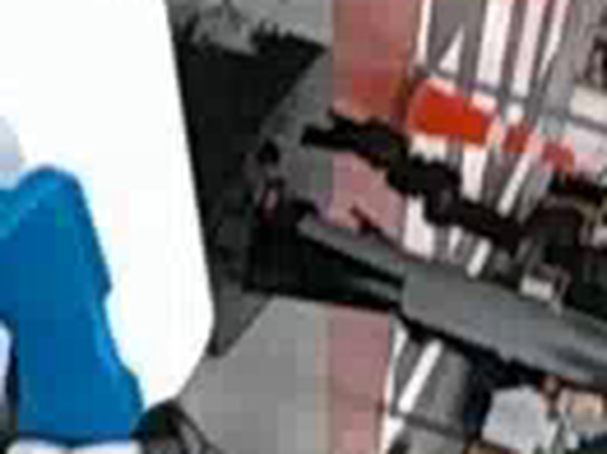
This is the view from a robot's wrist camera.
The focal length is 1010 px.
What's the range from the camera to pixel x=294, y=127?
2.14 metres

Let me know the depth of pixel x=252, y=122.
2.03 metres

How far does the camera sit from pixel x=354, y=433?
5.87 metres

